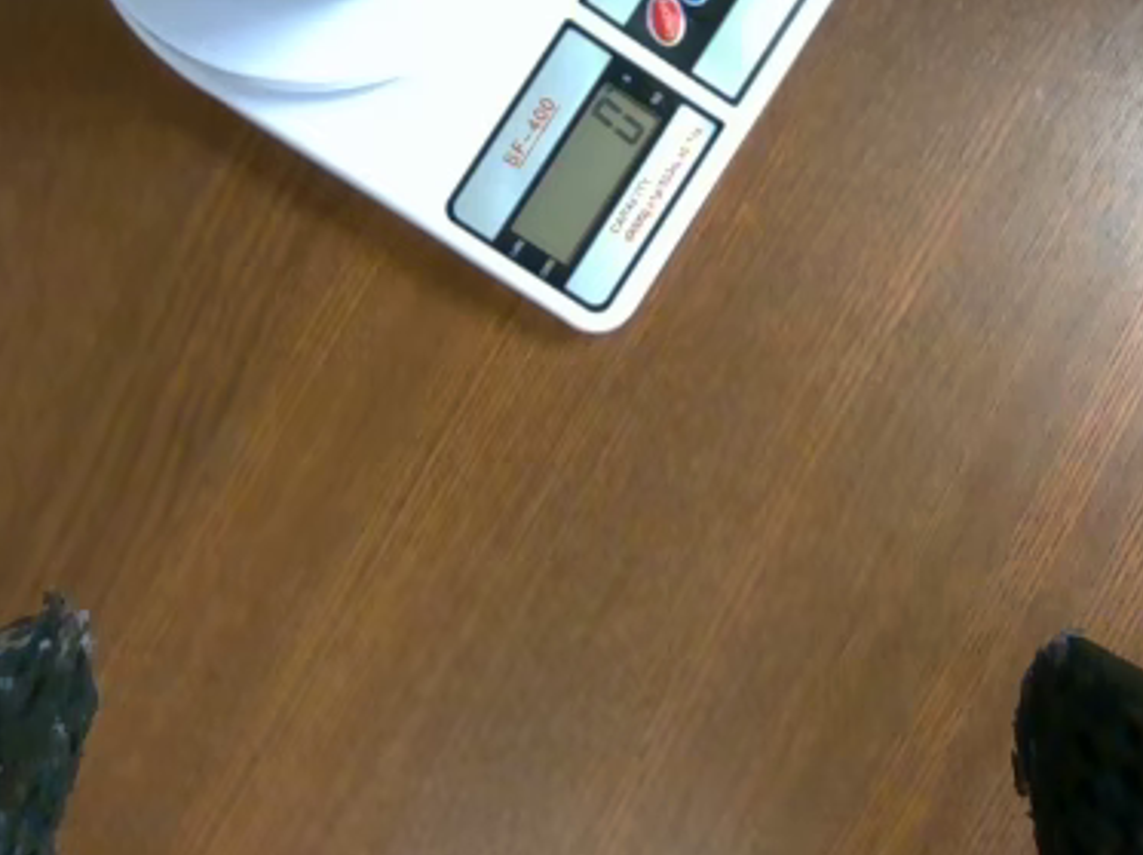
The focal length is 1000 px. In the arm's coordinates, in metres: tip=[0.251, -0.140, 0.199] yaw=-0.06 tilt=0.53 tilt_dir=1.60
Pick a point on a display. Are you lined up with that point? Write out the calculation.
Display: pixel (608, 139)
Going straight down, the gripper lands at: (604, 489)
Offset right in the picture ≈ 0.001 m
Offset up in the picture ≈ 0.102 m
Picture right, in the arm's axes = (cos(yaw), sin(yaw)) = (cos(-0.06), sin(-0.06)) = (0.998, -0.060)
Picture up, in the arm's axes = (-sin(yaw), cos(yaw)) = (0.060, 0.998)
Move = offset right × picture right + offset up × picture up = 0.001 × (0.998, -0.060) + 0.102 × (0.060, 0.998) = (0.007, 0.102) m
New position = tip + move = (0.251, -0.140) + (0.007, 0.102) = (0.258, -0.038) m
Distance to move = √(0.007² + 0.102²) = 0.102 m
Lined up (within 0.02 m)? 0.102 ≥ 0.02, so no
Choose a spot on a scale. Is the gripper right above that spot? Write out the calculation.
Scale: pixel (525, 87)
Going straight down, the gripper lands at: (604, 489)
Offset right in the picture ≈ -0.023 m
Offset up in the picture ≈ 0.117 m
Picture right, in the arm's axes = (cos(yaw), sin(yaw)) = (cos(-0.06), sin(-0.06)) = (0.998, -0.060)
Picture up, in the arm's axes = (-sin(yaw), cos(yaw)) = (0.060, 0.998)
Move = offset right × picture right + offset up × picture up = -0.023 × (0.998, -0.060) + 0.117 × (0.060, 0.998) = (-0.016, 0.118) m
New position = tip + move = (0.251, -0.140) + (-0.016, 0.118) = (0.235, -0.022) m
Distance to move = √((-0.016)² + 0.118²) = 0.119 m
Lined up (within 0.02 m)? 0.119 ≥ 0.02, so no
